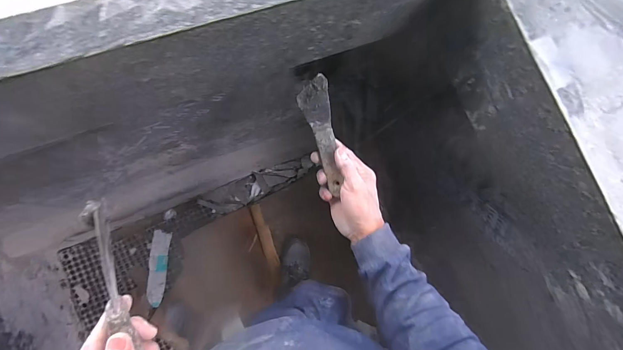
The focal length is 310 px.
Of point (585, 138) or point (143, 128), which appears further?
point (143, 128)

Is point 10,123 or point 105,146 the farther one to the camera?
point 105,146

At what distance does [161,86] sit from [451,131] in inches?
19.45

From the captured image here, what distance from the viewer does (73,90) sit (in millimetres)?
338

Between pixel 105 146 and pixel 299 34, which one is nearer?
pixel 299 34

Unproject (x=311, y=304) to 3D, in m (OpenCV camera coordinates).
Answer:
(0.000, 0.200, 0.477)

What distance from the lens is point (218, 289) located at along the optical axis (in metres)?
1.26

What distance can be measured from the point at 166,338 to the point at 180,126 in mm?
922

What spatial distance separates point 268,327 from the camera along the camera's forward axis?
39.2cm

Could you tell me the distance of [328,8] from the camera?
1.241 feet

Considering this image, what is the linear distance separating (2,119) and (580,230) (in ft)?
2.30

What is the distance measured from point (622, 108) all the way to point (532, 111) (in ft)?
0.30

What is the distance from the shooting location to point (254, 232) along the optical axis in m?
1.30

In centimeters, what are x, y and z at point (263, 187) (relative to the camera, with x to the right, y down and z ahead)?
(-20.1, 5.3, 129.4)

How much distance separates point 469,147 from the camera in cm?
55.3

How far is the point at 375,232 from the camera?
415 mm

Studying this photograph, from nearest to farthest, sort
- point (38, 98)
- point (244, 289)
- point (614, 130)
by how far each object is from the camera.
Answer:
point (38, 98) < point (614, 130) < point (244, 289)

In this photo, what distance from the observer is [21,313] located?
941 millimetres

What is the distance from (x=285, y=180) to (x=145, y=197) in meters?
0.54

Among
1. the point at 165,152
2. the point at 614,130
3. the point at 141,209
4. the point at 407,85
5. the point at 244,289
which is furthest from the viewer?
the point at 244,289

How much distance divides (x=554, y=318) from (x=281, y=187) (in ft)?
3.27

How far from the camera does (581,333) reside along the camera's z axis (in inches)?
18.19

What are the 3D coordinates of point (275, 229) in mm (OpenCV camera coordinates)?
(-163, 242, 1372)
